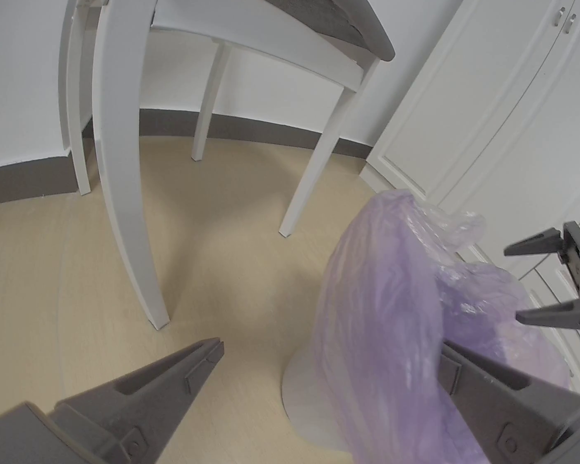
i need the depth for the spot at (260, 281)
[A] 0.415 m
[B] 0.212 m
A

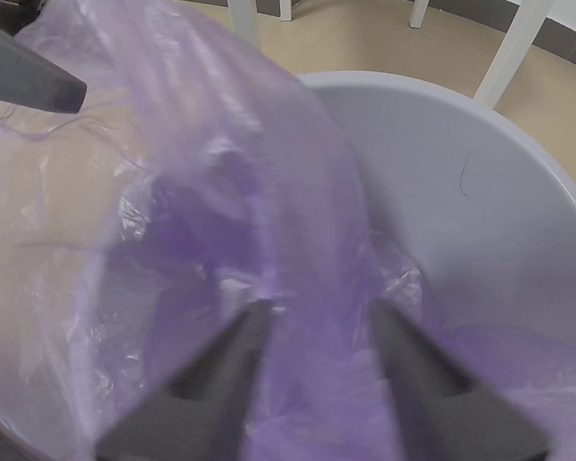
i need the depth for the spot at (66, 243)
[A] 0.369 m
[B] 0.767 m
A

